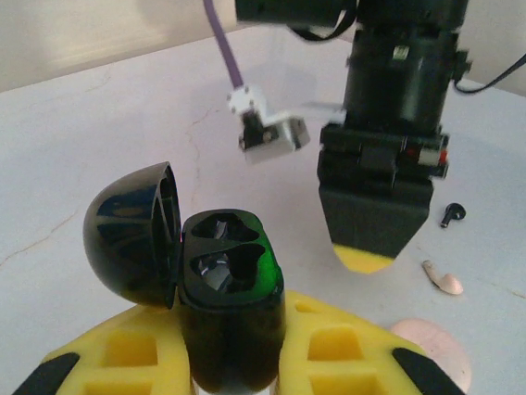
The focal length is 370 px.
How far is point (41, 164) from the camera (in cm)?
36.9
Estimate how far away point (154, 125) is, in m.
0.44
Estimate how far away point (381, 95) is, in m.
0.20
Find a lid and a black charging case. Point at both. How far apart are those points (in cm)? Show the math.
Lid: pixel (131, 234), depth ≈ 6.6 cm
Black charging case: pixel (228, 268), depth ≈ 7.6 cm
Offset across the image ≈ 2.0 cm
Depth offset = 7.6 - 6.6 = 1.0 cm
Distance = sqrt(offset across the image^2 + depth offset^2) = sqrt(2.0^2 + 1.0^2) = 2.2 cm
